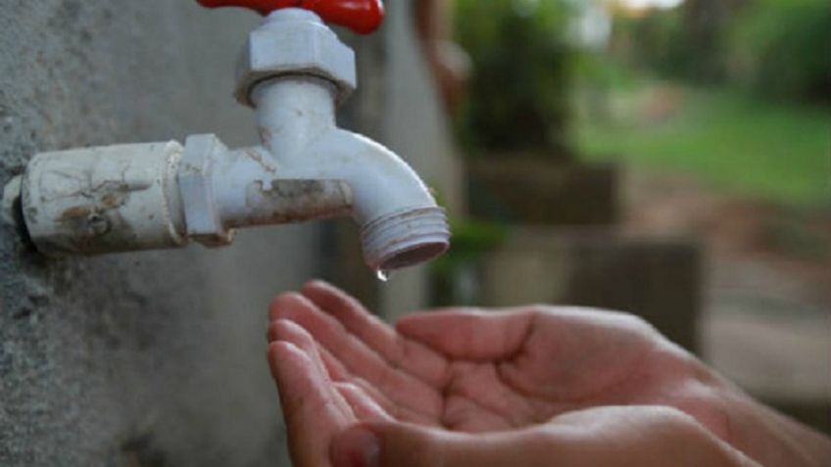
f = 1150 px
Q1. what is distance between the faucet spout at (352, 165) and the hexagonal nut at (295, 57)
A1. 36 mm

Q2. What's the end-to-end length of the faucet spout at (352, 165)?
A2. 73 mm

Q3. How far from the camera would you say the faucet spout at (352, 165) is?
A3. 341 mm

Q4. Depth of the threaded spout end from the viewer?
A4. 330 mm

